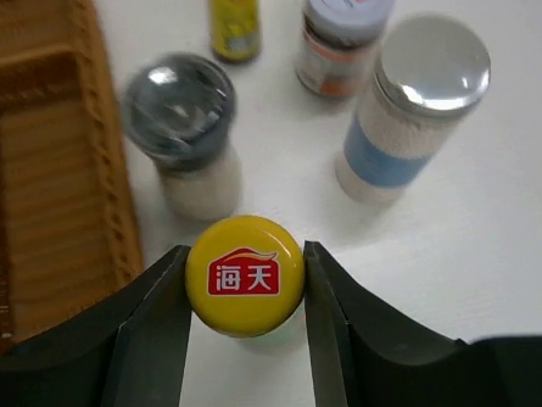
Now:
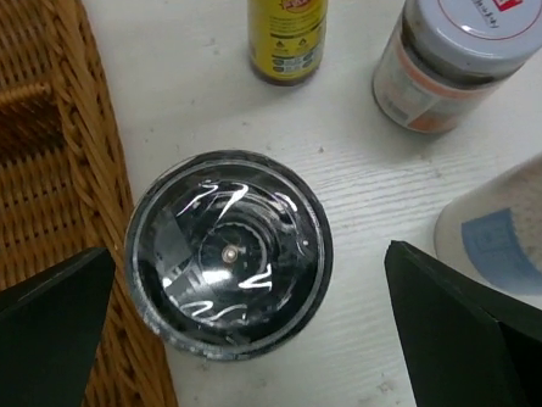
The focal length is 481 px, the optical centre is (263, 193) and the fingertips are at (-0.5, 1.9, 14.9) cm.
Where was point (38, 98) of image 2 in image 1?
[64, 57]
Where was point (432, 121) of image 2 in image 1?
[332, 85]
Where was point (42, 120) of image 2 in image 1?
[63, 80]
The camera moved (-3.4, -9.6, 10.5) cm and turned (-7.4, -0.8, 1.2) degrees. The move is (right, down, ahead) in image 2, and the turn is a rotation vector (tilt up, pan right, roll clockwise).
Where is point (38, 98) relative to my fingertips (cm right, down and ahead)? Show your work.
Match in image 1: (64, 57)
Lens distortion: small
With the camera's turn undone = (64, 57) rotated by (7.4, 0.8, -1.2) degrees = (59, -8)
Shift in y = -8 - 98 = -106 px
Pixels from centre = -8 - 193 = -201 px
Depth = (focal length · move down - pixels from centre · move ahead) / shift = (481 · (-9.6) - (-201) · 10.5) / (-106) = (-4617.6 - (-2110.5)) / (-106) = -2507.1 / (-106) = 23.7 cm
Right of the camera = (x - centre x) · depth / focal length = (38 - 263) · 23.7 / 481 = -11.1 cm
Down from the camera = (y - centre y) · depth / focal length = (98 - 193) · 23.7 / 481 = -4.7 cm
From the fingertips = (right, down, depth) - fingertips = (-11.1, -4.7, 23.7) - (-0.5, 1.9, 14.9) = (-10.6, -6.6, 8.8) cm
Between the fingers? no
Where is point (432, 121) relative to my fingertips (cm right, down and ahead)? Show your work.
Match in image 1: (332, 85)
Lens distortion: small
With the camera's turn undone = (332, 85) rotated by (7.4, 0.8, -1.2) degrees = (339, 16)
Shift in y = 16 - 121 = -105 px
Pixels from centre = 16 - 193 = -177 px
Depth = (focal length · move down - pixels from centre · move ahead) / shift = (481 · (-9.6) - (-177) · 10.5) / (-105) = (-4617.6 - (-1858.5)) / (-105) = -2759.1 / (-105) = 26.3 cm
Right of the camera = (x - centre x) · depth / focal length = (432 - 263) · 26.3 / 481 = 9.2 cm
Down from the camera = (y - centre y) · depth / focal length = (121 - 193) · 26.3 / 481 = -3.9 cm
From the fingertips = (right, down, depth) - fingertips = (9.2, -3.9, 26.3) - (-0.5, 1.9, 14.9) = (9.7, -5.8, 11.4) cm
Between the fingers? no
